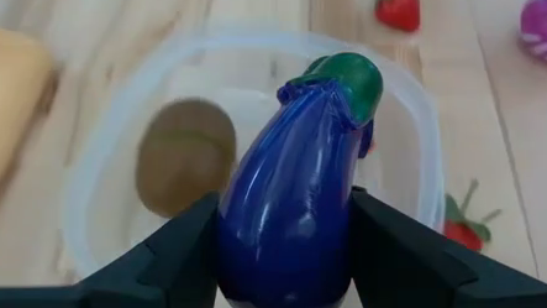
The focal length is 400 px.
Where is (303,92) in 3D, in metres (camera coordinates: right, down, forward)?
(0.007, -0.015, 0.098)

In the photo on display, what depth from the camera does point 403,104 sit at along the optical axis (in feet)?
0.706

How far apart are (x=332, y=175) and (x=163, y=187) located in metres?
0.121

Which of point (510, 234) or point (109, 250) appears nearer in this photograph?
point (109, 250)

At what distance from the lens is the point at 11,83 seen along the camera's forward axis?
244mm

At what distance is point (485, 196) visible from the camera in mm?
241

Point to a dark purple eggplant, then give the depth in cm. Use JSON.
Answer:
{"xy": [292, 209], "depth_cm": 8.3}

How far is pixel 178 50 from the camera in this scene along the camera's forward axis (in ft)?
0.763

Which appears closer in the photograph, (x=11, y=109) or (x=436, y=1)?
(x=11, y=109)

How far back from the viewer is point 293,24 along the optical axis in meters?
0.302

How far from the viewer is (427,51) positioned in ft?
0.958

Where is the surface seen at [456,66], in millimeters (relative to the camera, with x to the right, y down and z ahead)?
(127, -61, 286)

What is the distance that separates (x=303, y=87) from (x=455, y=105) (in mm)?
205

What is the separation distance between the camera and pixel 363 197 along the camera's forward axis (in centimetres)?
10.2

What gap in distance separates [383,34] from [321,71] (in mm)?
217

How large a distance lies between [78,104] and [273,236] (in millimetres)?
232

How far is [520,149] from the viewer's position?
0.256 m
